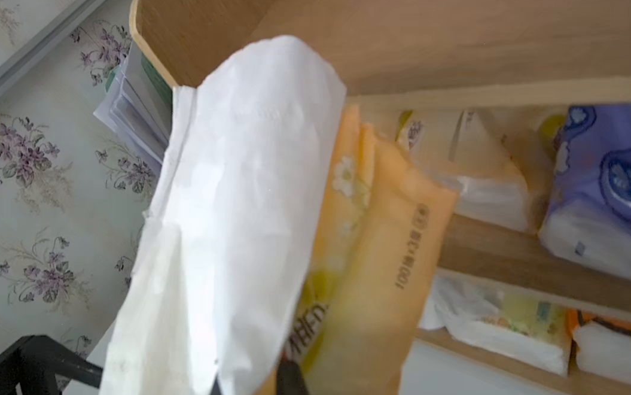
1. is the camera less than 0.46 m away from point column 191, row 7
yes
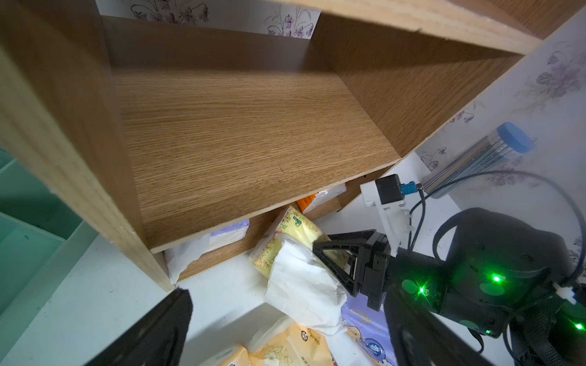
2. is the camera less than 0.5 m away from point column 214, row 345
yes
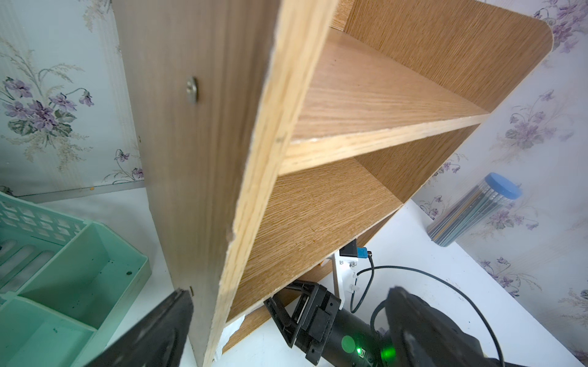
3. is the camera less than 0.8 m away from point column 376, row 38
yes
